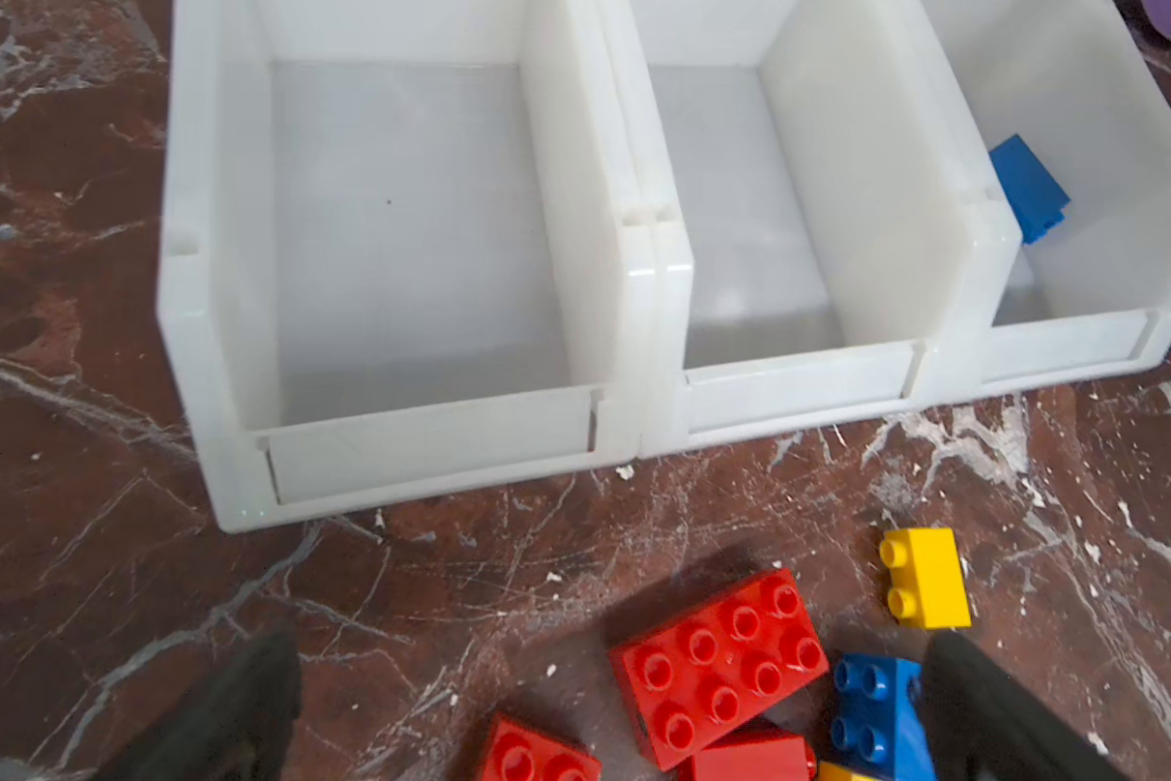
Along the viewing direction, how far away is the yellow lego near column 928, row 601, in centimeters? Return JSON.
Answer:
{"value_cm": 23.4}
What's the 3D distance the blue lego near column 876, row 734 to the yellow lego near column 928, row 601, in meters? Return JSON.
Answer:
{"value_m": 0.050}
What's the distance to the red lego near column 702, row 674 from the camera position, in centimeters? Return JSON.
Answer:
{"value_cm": 20.4}
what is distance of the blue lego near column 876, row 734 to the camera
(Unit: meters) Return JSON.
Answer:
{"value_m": 0.204}
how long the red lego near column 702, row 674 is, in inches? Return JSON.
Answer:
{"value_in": 2.6}
